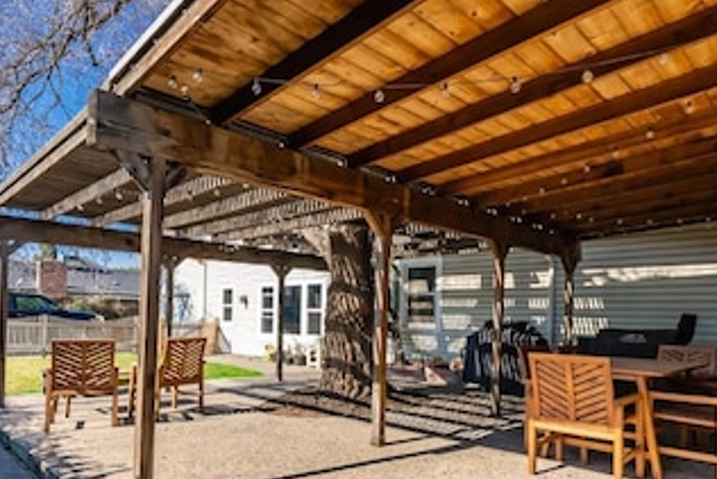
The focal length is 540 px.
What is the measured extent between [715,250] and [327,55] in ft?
23.5

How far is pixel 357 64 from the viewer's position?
3287 millimetres

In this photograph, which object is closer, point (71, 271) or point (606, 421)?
point (606, 421)

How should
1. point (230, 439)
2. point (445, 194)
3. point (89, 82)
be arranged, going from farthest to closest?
point (89, 82)
point (445, 194)
point (230, 439)

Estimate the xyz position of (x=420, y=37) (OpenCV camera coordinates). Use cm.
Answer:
(33, -102, 303)

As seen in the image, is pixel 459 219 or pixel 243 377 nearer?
pixel 459 219

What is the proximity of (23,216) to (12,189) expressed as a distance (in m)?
1.46

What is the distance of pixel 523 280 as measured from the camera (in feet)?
32.0

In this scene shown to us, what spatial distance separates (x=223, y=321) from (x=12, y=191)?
1070 centimetres

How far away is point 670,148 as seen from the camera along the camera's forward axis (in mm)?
4641

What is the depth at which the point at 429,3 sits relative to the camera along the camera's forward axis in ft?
8.94

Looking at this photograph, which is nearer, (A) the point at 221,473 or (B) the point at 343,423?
(A) the point at 221,473

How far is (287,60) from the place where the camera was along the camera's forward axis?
3.31m

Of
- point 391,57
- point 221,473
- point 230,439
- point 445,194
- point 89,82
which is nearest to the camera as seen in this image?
point 391,57

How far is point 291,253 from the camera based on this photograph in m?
10.3

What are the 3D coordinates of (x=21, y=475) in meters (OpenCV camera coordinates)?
(-2.73, 1.93, 4.13)

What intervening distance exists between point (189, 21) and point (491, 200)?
4.29 meters

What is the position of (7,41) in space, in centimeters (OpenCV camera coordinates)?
(-441, -239, 727)

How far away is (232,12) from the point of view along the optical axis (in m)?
2.83

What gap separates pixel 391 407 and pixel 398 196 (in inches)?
119

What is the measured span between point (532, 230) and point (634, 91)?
12.9 feet

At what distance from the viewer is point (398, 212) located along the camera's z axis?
5.39 metres

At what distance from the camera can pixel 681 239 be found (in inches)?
318
